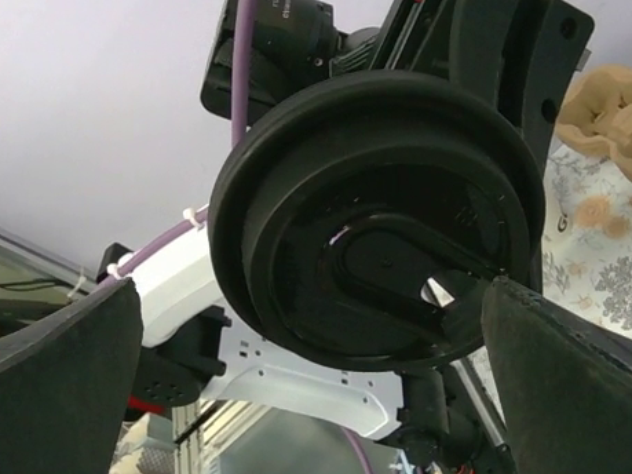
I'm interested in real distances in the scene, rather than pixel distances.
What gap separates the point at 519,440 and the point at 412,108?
7.5cm

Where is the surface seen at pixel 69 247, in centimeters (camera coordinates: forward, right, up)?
(79.9, -33.2, -1.4)

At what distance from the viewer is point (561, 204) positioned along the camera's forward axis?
757 mm

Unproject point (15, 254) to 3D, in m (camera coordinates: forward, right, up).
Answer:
(0.771, -0.390, -0.022)

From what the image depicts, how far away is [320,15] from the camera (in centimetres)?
28.6

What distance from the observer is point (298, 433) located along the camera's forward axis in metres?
0.91

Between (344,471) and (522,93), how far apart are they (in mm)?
707

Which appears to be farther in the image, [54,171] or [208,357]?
[54,171]

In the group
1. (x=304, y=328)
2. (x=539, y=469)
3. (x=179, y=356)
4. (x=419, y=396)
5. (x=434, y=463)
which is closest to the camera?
(x=539, y=469)

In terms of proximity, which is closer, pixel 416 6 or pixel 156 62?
pixel 416 6

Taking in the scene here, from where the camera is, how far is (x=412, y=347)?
164 mm

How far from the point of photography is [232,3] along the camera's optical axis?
27.4 cm

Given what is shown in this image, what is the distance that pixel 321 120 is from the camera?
135 mm

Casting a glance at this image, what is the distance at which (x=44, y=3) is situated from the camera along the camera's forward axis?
0.61 metres

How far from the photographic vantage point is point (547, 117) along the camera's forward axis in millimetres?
209

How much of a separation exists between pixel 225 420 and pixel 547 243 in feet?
2.10

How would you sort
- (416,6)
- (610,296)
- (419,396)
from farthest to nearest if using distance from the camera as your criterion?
(610,296) → (419,396) → (416,6)

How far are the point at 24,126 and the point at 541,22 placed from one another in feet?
2.11

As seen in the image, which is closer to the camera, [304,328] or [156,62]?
[304,328]

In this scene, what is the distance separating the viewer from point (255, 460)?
955mm

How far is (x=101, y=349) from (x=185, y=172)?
0.66 m

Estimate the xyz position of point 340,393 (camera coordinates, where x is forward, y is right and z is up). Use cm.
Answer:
(55.6, 2.3, -14.4)
